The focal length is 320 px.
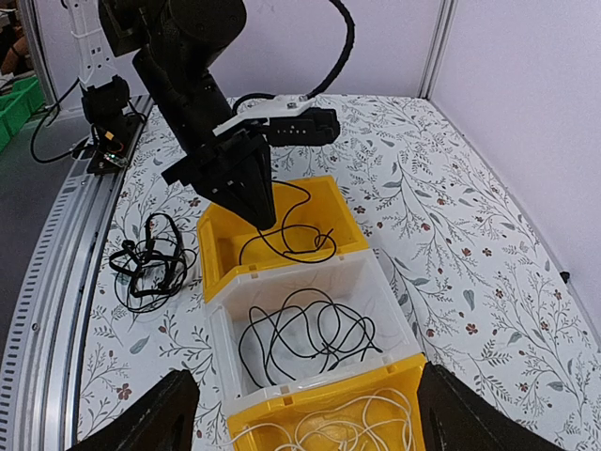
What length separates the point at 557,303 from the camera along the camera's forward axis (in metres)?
0.374

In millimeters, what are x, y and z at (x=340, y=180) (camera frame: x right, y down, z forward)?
(63, -70, 519)

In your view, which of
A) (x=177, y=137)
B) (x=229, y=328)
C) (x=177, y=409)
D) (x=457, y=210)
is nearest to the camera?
(x=177, y=409)

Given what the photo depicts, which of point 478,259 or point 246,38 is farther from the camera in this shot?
point 246,38

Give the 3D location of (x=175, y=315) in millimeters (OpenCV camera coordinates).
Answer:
(-147, 106, 342)

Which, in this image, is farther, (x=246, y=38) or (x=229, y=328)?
(x=246, y=38)

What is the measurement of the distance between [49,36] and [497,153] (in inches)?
42.21

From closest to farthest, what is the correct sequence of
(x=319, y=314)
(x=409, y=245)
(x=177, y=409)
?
1. (x=177, y=409)
2. (x=319, y=314)
3. (x=409, y=245)

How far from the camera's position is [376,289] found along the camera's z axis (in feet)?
1.006

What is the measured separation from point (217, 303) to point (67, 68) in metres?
0.737

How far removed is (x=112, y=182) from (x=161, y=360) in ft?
1.097

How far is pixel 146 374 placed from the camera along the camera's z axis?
11.43 inches

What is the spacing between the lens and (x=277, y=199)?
40.3 cm

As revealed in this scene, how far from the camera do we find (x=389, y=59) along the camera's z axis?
749mm

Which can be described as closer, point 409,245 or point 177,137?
point 177,137

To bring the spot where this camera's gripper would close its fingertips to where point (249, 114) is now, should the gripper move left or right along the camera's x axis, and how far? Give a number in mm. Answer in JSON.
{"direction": "left", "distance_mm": 42}

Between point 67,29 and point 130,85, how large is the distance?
23.3 centimetres

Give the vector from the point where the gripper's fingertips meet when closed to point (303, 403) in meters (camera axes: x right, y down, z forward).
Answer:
(0.000, 0.086, 0.127)

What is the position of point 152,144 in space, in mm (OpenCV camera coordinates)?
(-290, -154, 565)

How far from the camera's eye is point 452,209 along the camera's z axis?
19.39 inches

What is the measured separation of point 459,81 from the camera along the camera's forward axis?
2.211 feet

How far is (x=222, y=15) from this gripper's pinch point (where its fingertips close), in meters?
0.216

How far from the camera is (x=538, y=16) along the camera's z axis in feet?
1.286

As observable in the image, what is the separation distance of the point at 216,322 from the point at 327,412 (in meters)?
0.142

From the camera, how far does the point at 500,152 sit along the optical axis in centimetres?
58.3

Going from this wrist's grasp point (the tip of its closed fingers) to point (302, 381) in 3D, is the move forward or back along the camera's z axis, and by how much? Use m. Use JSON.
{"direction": "forward", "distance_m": 0.140}

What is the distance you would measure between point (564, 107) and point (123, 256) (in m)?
0.738
